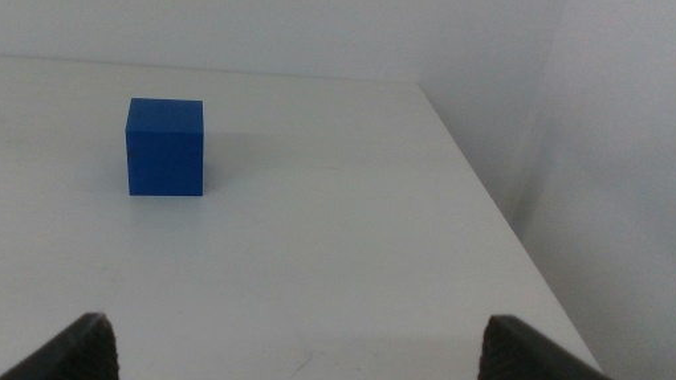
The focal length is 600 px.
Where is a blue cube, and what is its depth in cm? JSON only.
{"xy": [167, 146], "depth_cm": 40.8}
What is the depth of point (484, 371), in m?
0.116
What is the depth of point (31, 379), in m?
0.088
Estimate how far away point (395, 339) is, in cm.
32.4
